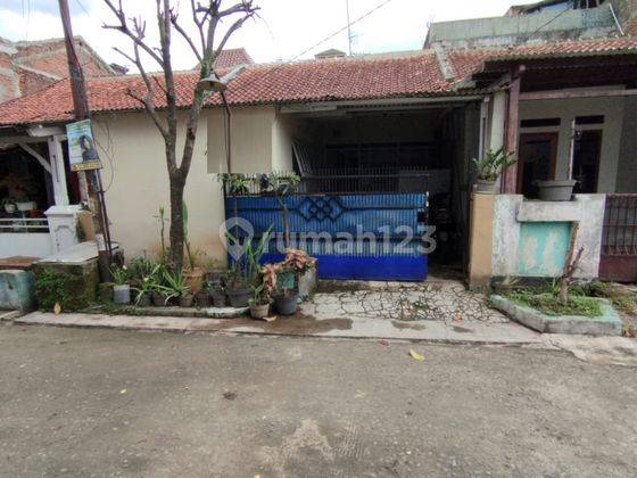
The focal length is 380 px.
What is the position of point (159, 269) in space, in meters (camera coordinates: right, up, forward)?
(-2.52, -0.48, 6.11)

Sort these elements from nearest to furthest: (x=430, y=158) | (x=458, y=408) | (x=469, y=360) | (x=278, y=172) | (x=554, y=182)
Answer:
(x=458, y=408)
(x=469, y=360)
(x=554, y=182)
(x=278, y=172)
(x=430, y=158)

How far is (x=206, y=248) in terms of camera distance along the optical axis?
7.36m

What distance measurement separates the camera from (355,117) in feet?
34.0

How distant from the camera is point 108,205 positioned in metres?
7.65

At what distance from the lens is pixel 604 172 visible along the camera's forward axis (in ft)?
27.0

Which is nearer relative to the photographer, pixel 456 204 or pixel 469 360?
pixel 469 360

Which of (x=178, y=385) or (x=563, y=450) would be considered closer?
(x=563, y=450)

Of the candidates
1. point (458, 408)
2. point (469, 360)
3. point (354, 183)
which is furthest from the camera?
point (354, 183)

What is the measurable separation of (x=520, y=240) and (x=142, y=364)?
17.8ft

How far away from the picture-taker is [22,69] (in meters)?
13.3

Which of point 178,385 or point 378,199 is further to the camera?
point 378,199

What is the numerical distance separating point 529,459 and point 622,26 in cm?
1487

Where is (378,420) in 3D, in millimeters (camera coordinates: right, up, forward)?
(476, -1443, 3017)

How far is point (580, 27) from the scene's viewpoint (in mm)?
11677

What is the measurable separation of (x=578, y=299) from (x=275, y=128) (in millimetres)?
5465

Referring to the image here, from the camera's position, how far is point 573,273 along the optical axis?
574 cm

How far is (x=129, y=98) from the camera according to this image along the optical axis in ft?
25.7

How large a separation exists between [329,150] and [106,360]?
8332 millimetres

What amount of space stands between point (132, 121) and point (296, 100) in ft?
10.6

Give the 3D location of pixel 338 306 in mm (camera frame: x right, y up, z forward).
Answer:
(299, -1008, 5671)

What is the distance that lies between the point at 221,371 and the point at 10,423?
1695 millimetres

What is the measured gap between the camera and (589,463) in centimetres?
249
